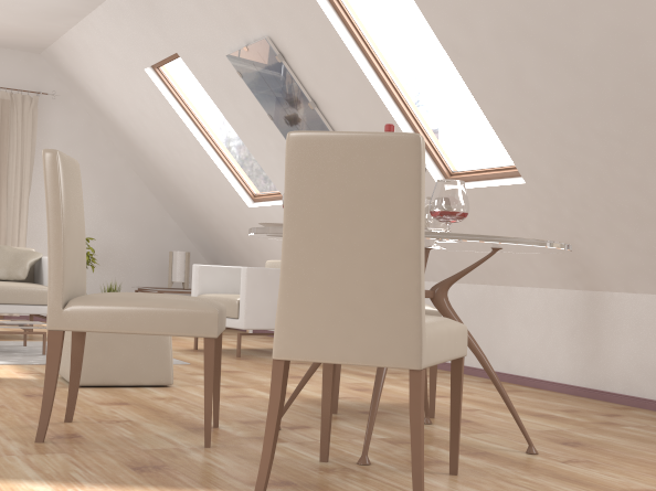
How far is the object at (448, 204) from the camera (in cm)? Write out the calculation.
Endpoints: (448, 179), (448, 230)
Actual size ~ 17.1 cm
Apparent size = 230 - 179 = 51 px
Focal length ~ 980 px
Distance = focal length * actual size / apparent size = 980 * 17.1 / 51 = 328.6 cm
